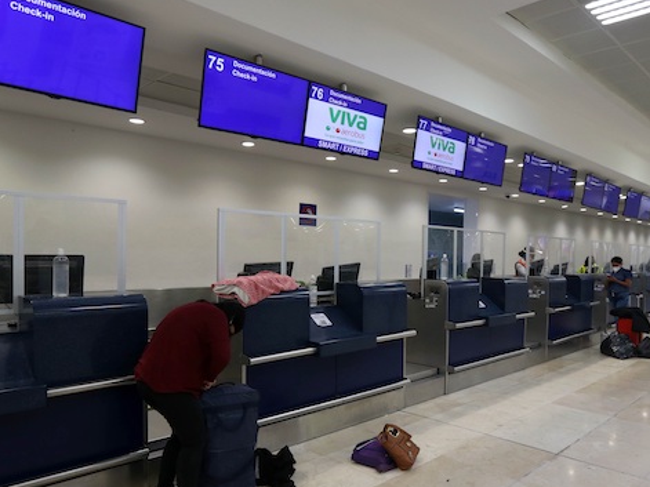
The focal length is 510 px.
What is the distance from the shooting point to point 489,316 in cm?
587

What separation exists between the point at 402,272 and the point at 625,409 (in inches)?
276

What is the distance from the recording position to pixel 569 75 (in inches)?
241

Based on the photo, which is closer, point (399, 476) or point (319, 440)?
point (399, 476)

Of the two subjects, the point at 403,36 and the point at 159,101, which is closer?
the point at 403,36

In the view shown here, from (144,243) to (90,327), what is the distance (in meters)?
5.05

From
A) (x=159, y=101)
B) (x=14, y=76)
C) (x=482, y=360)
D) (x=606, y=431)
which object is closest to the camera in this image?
(x=14, y=76)

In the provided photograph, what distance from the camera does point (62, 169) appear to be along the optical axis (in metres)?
7.36

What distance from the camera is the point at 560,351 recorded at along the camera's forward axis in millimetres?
7644

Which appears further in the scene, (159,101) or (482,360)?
(159,101)

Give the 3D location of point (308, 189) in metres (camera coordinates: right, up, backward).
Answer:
(-0.29, 1.02, -9.88)

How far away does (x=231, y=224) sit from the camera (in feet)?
27.9

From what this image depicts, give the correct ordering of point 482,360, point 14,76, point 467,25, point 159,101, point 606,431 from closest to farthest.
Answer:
point 14,76, point 606,431, point 467,25, point 482,360, point 159,101

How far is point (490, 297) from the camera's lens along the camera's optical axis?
6.37 m

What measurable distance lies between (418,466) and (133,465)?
6.29 ft

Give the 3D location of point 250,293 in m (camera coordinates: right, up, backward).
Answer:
(-0.53, -0.37, -3.81)

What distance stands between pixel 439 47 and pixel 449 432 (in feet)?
12.9

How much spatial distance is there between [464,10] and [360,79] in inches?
45.2

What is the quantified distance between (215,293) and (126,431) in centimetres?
105

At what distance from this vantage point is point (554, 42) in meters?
5.52

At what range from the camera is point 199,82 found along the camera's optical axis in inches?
249

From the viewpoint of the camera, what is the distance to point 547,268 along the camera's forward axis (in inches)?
319

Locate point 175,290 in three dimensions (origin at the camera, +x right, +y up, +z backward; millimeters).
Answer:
(-1527, -494, -5496)
